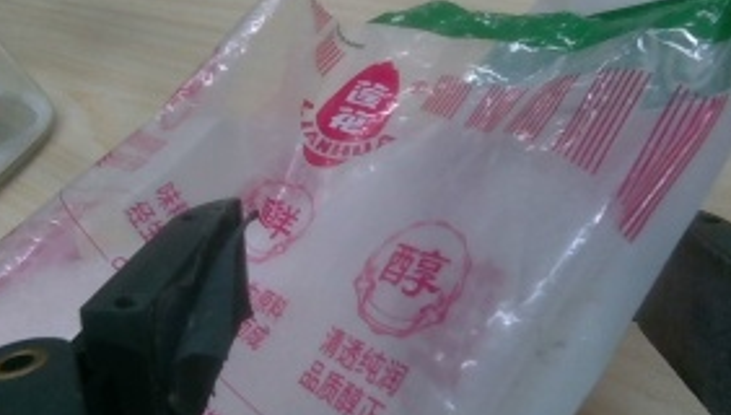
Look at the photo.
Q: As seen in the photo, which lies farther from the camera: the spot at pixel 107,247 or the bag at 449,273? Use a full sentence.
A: Of the spot at pixel 107,247 and the bag at 449,273, the more distant from the viewpoint is the spot at pixel 107,247.
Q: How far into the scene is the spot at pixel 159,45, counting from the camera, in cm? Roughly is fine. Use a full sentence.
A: Relative to the camera, the spot at pixel 159,45 sits at a depth of 24 centimeters.
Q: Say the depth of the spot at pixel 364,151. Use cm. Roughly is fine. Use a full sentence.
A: The distance from the camera to the spot at pixel 364,151 is 12 centimeters.
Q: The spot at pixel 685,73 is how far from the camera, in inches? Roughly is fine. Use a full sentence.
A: The spot at pixel 685,73 appears at a camera distance of 4 inches.
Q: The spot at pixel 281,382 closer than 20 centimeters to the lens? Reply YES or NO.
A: YES.
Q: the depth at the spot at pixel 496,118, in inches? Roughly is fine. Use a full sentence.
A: The range from the camera to the spot at pixel 496,118 is 4 inches.
